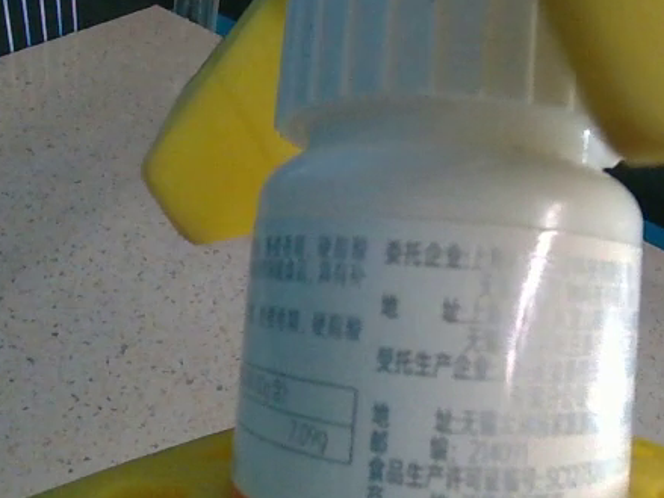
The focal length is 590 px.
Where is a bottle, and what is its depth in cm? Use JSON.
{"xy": [434, 426], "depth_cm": 5.2}
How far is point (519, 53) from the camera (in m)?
0.056
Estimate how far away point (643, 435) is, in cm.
42.5
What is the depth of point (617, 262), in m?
0.062
